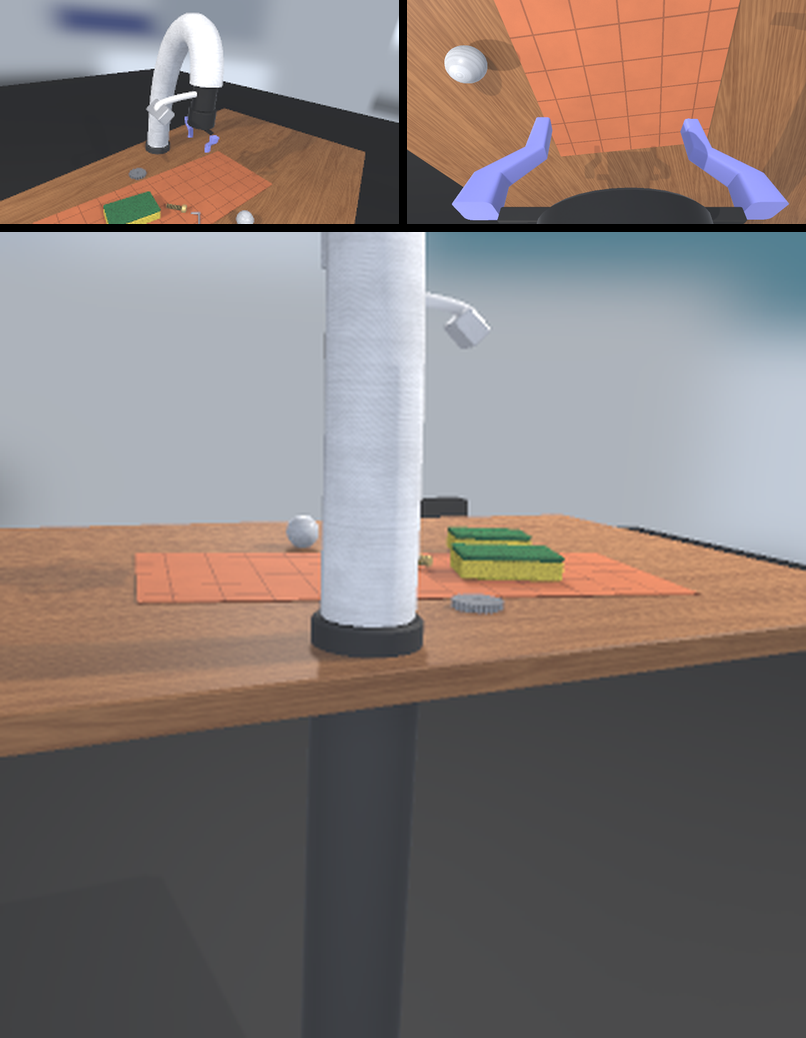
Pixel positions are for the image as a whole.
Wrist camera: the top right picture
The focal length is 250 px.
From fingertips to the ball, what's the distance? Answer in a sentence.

Measured at the fingertips, my distance to the ball is 19.0 centimetres.

